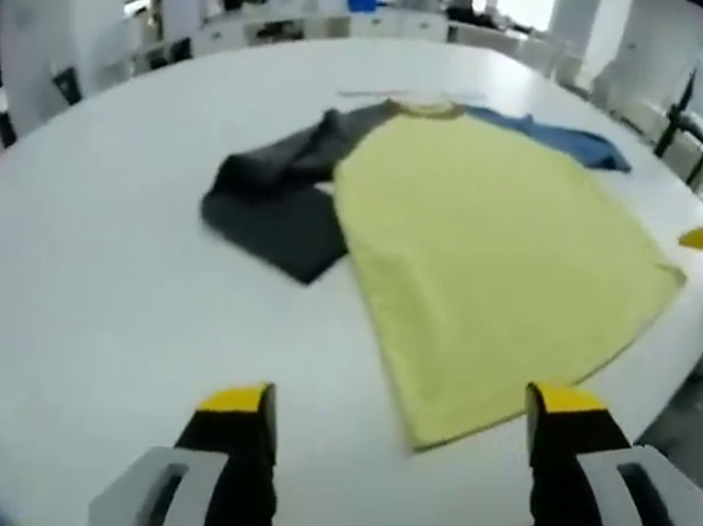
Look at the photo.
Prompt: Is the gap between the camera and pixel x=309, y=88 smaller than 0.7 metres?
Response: Yes

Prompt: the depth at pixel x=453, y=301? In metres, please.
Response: 0.212

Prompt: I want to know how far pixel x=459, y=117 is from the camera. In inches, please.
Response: 16.6

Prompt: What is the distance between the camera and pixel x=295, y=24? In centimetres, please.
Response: 361.1

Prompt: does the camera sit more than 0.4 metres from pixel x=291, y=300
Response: No

